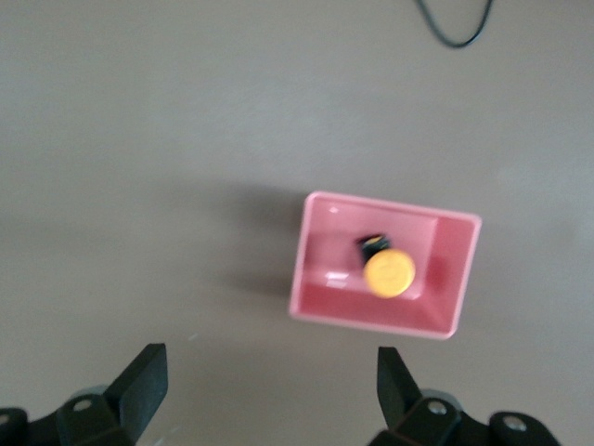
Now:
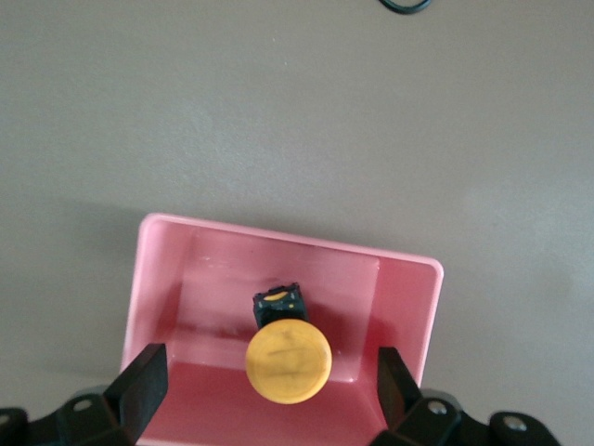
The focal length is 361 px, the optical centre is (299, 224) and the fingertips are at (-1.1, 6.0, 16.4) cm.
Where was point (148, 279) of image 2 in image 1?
[307, 230]
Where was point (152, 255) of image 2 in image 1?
[310, 216]
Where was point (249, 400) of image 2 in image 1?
[355, 303]
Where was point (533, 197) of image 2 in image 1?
[548, 174]
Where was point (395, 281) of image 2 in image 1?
[447, 231]
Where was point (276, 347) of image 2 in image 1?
[383, 264]
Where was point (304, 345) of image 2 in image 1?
[399, 263]
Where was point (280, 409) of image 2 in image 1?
[377, 305]
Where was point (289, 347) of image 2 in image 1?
[391, 264]
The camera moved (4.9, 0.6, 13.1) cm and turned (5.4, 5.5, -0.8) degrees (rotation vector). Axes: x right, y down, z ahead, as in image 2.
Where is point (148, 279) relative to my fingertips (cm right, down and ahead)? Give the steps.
Same point in image 1: (307, 230)
Lens distortion: small
With the camera's turn undone = (307, 230) rotated by (-5.4, -5.5, 0.8) degrees = (272, 264)
Parallax in x = 272 - 148 = 124 px
Pixels from centre = 272 - 299 = -27 px
Depth = (focal length * move right - pixels from centre * move ahead) / parallax = (361 * 4.9 - (-27) * 13.1) / 124 = (1768.9 - (-353.7)) / 124 = 2122.6 / 124 = 17.1 cm
Right of the camera = (x - centre x) * depth / focal length = (148 - 299) * 17.1 / 361 = -7.2 cm
Down from the camera = (y - centre y) * depth / focal length = (279 - 224) * 17.1 / 361 = 2.6 cm
From the fingertips = (right, down, depth) - fingertips = (-7.2, 2.6, 17.1) - (-1.1, 6.0, 16.4) = (-6.1, -3.4, 0.7) cm
Would the fingertips close on that exact spot? no
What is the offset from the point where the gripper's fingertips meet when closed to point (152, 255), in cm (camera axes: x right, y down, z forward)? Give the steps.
Same point in image 1: (310, 216)
Lens distortion: small
With the camera's turn undone = (310, 216) rotated by (-5.4, -5.5, 0.8) degrees = (275, 250)
Parallax in x = 275 - 152 = 123 px
Pixels from centre = 275 - 299 = -24 px
Depth = (focal length * move right - pixels from centre * move ahead) / parallax = (361 * 4.9 - (-24) * 13.1) / 123 = (1768.9 - (-314.4)) / 123 = 2083.3 / 123 = 16.9 cm
Right of the camera = (x - centre x) * depth / focal length = (152 - 299) * 16.9 / 361 = -6.9 cm
Down from the camera = (y - centre y) * depth / focal length = (255 - 224) * 16.9 / 361 = 1.5 cm
From the fingertips = (right, down, depth) - fingertips = (-6.9, 1.5, 16.9) - (-1.1, 6.0, 16.4) = (-5.8, -4.5, 0.5) cm
Would the fingertips close on that exact spot? no
